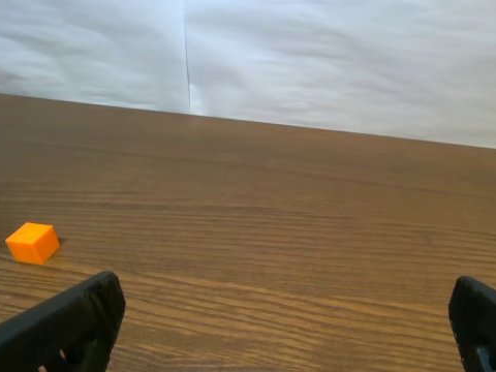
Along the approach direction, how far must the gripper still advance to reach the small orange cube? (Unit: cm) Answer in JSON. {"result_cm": 17}
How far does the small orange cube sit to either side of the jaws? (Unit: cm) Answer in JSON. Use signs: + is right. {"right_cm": -23}
